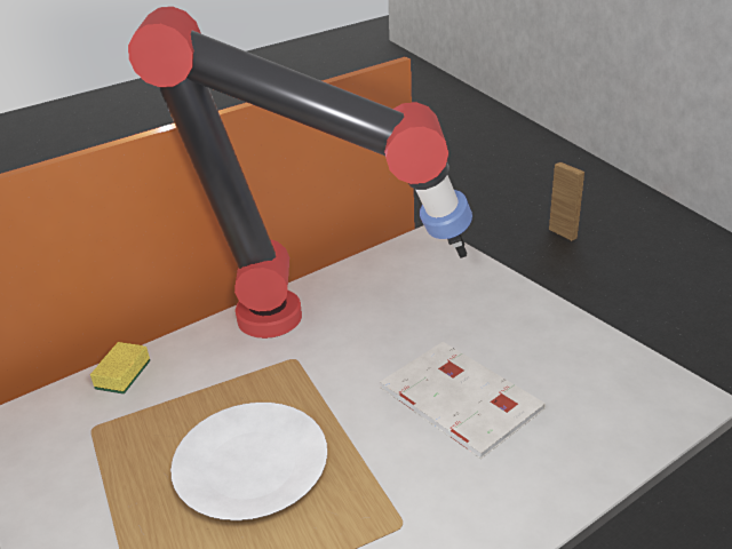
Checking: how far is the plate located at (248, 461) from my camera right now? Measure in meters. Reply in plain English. The picture puts the plate located at (248, 461) at a depth of 1.13 meters.
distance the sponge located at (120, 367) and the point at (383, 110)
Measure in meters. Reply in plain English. The Euclidean distance from the sponge located at (120, 367) to the point at (383, 110) measures 0.62 meters.
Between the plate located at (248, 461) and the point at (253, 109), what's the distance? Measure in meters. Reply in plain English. The vector from the plate located at (248, 461) to the point at (253, 109) has a length of 0.65 meters.
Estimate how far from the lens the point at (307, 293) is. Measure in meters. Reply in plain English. The depth of the point at (307, 293) is 1.50 meters.
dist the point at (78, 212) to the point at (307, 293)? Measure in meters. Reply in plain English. The direct distance between the point at (78, 212) and the point at (307, 293) works out to 0.46 meters.
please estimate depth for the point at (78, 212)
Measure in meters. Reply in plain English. As far as I can tell, the point at (78, 212) is 1.29 meters from the camera.
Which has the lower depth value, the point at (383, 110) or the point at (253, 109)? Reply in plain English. Of the point at (253, 109) and the point at (383, 110), the one nearer the lens is the point at (383, 110).
